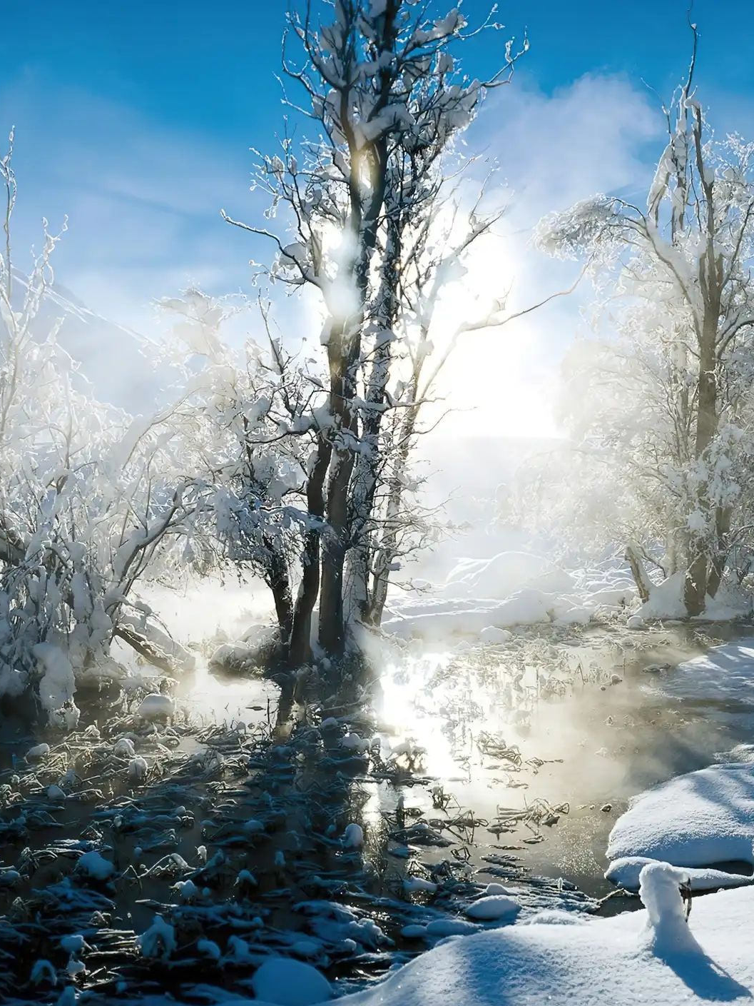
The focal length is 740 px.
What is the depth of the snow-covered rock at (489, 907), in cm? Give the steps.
Edges: (465, 910), (520, 905)
Real span ≈ 32.3 cm
Apparent span = √((520 - 465)² + (910 - 905)²) = 55 px
Depth = focal length · real span / apparent span = 740 · 32.3 / 55 = 434.6 cm
